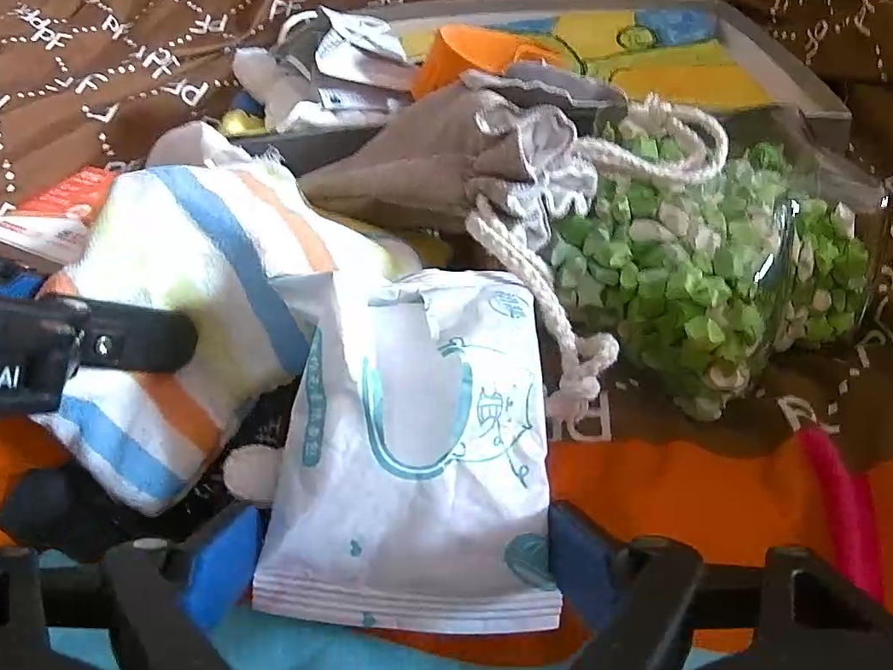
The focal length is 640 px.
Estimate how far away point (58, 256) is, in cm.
22.7
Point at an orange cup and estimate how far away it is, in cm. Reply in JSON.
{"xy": [460, 49], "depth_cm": 31.5}
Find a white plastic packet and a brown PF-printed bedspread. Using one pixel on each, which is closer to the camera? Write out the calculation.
White plastic packet: pixel (413, 482), depth ≈ 13.4 cm
Brown PF-printed bedspread: pixel (81, 61), depth ≈ 47.0 cm
Compare the depths: 13.4 < 47.0
Answer: white plastic packet
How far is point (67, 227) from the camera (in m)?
0.244
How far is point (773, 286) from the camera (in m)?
0.187
